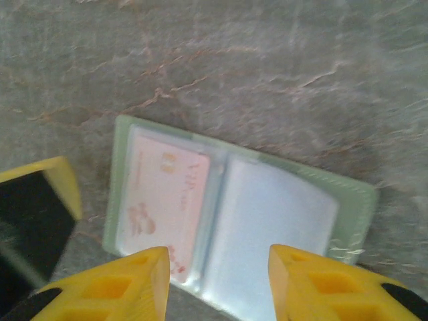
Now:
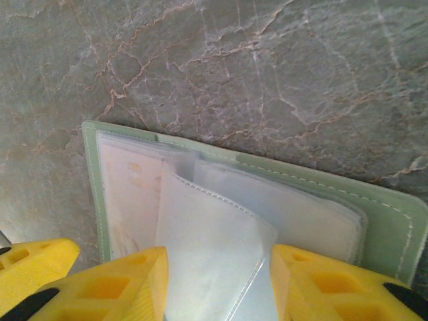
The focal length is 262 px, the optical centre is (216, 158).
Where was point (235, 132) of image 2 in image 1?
[267, 145]
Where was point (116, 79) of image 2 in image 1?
[166, 81]
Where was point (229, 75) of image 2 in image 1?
[272, 106]
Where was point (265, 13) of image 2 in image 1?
[309, 75]
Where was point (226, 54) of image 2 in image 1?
[274, 92]
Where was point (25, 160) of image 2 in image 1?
[14, 126]
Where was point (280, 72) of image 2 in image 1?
[311, 114]
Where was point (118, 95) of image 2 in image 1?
[163, 95]
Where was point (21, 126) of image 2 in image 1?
[20, 92]
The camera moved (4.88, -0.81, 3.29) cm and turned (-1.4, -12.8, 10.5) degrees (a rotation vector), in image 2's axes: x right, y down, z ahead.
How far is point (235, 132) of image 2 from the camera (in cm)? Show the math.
In image 1: (267, 145)
Lens distortion: small
With the camera's turn undone = (267, 145) rotated by (1.4, 12.8, -10.5) degrees = (327, 122)
Shift in x = 327 - 235 = 92 px
Pixels from centre = 327 - 216 = 111 px
Depth = (focal length · move right - pixels from centre · move ahead) / shift = (262 · 4.88 - 111 · 3.29) / 92 = (1278.56 - 365.19) / 92 = 913.37 / 92 = 9.9 cm
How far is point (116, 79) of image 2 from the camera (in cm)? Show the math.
In image 1: (166, 81)
Lens distortion: small
With the camera's turn undone = (166, 81) rotated by (1.4, 12.8, -10.5) degrees = (211, 81)
Shift in x = 211 - 116 = 95 px
Pixels from centre = 211 - 216 = -5 px
Depth = (focal length · move right - pixels from centre · move ahead) / shift = (262 · 4.88 - (-5) · 3.29) / 95 = (1278.56 - (-16.45)) / 95 = 1295.01 / 95 = 13.6 cm
